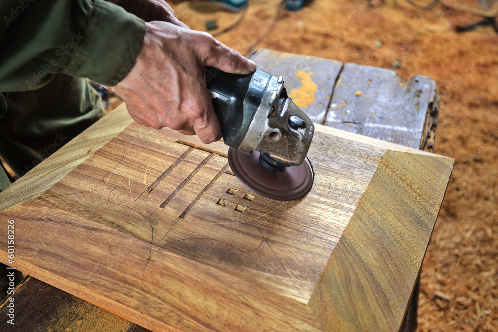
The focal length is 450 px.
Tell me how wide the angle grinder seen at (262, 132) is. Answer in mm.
91 millimeters
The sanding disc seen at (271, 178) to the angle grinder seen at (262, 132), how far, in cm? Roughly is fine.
9 centimeters
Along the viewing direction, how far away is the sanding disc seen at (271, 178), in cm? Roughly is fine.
53 centimeters
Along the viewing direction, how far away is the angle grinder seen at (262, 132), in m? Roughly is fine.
0.46 meters
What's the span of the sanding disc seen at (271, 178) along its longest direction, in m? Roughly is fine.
0.10 meters
